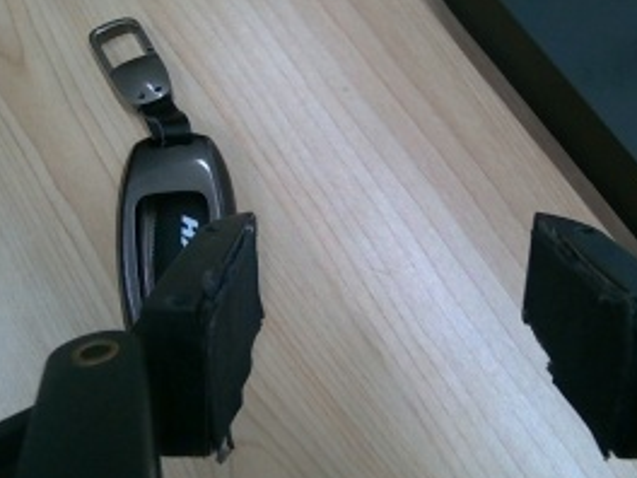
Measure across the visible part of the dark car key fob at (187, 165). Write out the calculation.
True size ≈ 3.4 cm
Edge pixels: (126, 173), (224, 161)
Size in pixels = sqrt((224 - 126)^2 + (173 - 161)^2) = 99 px
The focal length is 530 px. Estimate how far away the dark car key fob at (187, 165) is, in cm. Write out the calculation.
Depth = focal length * true size / size in pixels = 530 * 3.4 / 99 = 18.2 cm
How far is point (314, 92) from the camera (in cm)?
21.5
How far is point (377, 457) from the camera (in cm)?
18.2
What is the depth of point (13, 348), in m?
0.184
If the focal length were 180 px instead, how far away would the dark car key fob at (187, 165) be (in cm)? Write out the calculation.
Depth = focal length * true size / size in pixels = 180 * 3.4 / 99 = 6.2 cm
